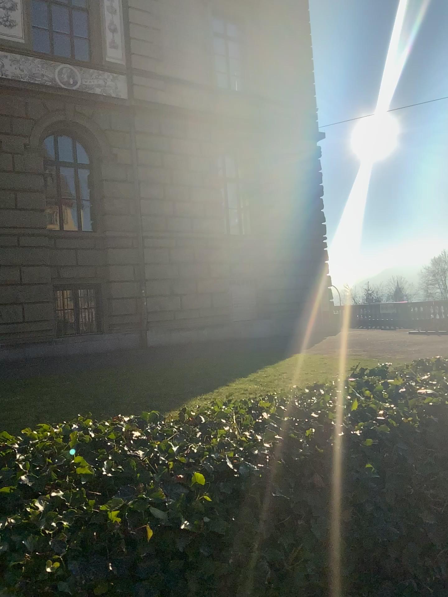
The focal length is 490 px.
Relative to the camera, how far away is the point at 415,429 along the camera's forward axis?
5.95ft

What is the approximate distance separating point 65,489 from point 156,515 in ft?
0.87

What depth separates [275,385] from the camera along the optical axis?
8.09ft

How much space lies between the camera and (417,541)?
5.04 ft

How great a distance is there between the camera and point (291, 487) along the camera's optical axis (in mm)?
1476

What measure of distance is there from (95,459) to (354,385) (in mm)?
1290

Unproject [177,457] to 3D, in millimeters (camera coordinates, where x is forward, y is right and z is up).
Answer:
(1485, -137, -496)

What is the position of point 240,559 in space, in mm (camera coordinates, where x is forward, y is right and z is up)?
(1203, 42, -652)

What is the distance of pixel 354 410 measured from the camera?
6.15 feet

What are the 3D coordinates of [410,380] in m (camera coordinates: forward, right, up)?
(2.30, 0.87, -0.41)

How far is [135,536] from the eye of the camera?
3.80 ft

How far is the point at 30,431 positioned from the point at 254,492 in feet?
2.52

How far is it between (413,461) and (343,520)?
413 millimetres

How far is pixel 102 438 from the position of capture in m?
1.60

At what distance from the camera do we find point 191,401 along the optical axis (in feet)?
6.98

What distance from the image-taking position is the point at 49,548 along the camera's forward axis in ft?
3.54
